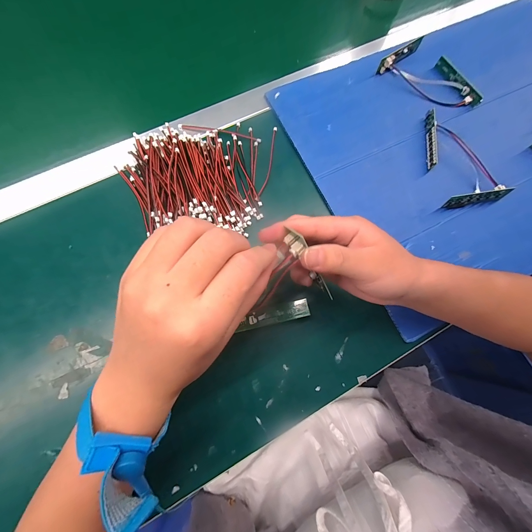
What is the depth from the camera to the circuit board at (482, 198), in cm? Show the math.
Edge pixels: (443, 204), (511, 191)
True size across the line of sight ≈ 8.5 cm
Size in pixels = √((511 − 443)² + (204 − 191)²) = 69 px
Focal length ≈ 250 px
Distance = focal length × true size ÷ size in pixels = 250 × 8.5 ÷ 69 = 30.8 cm
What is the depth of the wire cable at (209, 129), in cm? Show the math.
Edge pixels: (179, 126), (260, 138)
True size across the line of sight ≈ 10.7 cm
Size in pixels = √((260 − 179)² + (138 − 126)²) = 82 px
Distance = focal length × true size ÷ size in pixels = 250 × 10.7 ÷ 82 = 32.6 cm
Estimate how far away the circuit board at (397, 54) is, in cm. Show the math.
Edge pixels: (376, 70), (421, 42)
True size across the line of sight ≈ 7.4 cm
Size in pixels = √((421 − 376)² + (70 − 42)²) = 53 px
Distance = focal length × true size ÷ size in pixels = 250 × 7.4 ÷ 53 = 34.9 cm
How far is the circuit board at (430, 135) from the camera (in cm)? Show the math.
Edge pixels: (430, 109), (432, 168)
True size across the line of sight ≈ 7.7 cm
Size in pixels = √((432 − 430)² + (168 − 109)²) = 59 px
Distance = focal length × true size ÷ size in pixels = 250 × 7.7 ÷ 59 = 32.6 cm
